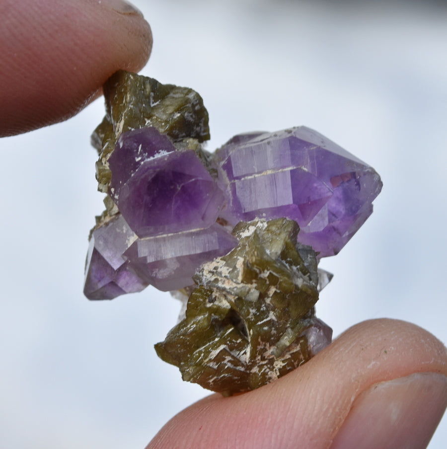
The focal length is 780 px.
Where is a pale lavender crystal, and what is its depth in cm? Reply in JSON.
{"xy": [298, 185], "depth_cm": 7.4}
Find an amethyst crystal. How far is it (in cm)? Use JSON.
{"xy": [203, 242], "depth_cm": 7.4}
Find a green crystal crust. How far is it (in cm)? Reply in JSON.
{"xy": [247, 311], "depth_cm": 7.0}
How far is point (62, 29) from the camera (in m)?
0.080
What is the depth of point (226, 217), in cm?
7.9
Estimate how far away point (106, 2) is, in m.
0.082
